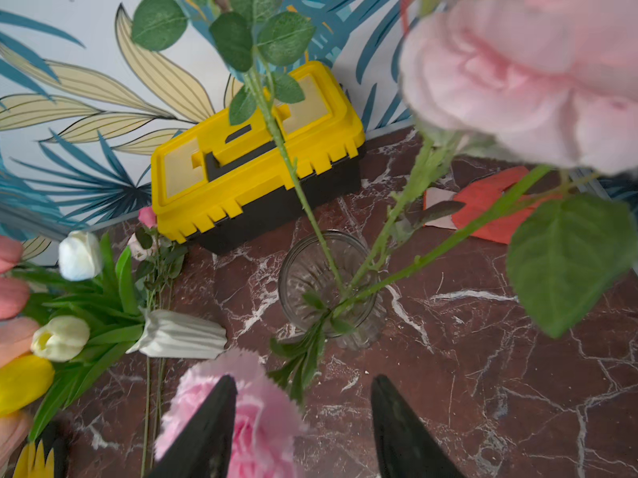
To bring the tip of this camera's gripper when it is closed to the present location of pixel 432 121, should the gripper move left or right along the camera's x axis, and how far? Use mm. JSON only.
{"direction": "right", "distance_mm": 37}

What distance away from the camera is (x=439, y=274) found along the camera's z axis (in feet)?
1.473

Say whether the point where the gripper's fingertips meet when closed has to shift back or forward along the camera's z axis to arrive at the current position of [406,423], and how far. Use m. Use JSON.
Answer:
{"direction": "back", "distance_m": 0.023}

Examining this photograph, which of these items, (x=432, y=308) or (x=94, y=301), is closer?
(x=94, y=301)

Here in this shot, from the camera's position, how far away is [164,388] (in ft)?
1.594

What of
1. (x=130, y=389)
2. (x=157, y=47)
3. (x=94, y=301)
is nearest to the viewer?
(x=157, y=47)

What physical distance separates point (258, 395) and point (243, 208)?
1.180 ft

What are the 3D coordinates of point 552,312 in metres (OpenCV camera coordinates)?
(0.083, 0.024, 0.102)

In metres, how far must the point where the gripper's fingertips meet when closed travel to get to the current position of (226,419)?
0.027

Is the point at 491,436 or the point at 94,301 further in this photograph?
the point at 491,436

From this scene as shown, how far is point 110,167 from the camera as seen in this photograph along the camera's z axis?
0.576m

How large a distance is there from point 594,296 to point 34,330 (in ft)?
1.217

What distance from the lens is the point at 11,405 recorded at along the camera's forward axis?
19.3 cm

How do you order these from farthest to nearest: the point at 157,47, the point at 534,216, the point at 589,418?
1. the point at 589,418
2. the point at 157,47
3. the point at 534,216

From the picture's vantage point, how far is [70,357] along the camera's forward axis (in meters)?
0.228

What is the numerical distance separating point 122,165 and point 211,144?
30.4 centimetres

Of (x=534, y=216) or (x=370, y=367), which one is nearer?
(x=534, y=216)

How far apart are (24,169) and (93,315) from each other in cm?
53.2

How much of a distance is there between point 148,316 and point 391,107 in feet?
1.851

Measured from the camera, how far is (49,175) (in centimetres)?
56.5

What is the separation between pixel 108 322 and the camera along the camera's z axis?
11.16 inches

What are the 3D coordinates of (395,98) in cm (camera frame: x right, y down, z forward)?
(15.4, -26.7, 55.6)

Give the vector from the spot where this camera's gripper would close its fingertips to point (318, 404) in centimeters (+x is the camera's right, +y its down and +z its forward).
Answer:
(0.3, 18.8, 32.3)

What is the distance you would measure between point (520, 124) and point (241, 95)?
0.190 m

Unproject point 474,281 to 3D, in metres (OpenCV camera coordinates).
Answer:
(0.238, 0.060, 0.433)

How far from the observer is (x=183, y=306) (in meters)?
0.541

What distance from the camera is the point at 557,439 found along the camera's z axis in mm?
348
